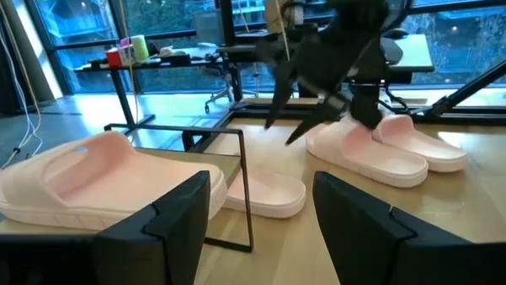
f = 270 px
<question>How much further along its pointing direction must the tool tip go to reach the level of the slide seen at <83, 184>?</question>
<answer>5.2 in</answer>
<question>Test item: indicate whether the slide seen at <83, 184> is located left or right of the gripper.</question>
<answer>left</answer>
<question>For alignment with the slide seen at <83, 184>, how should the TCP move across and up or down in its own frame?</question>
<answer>left: 6.3 in / down: 3.0 in</answer>
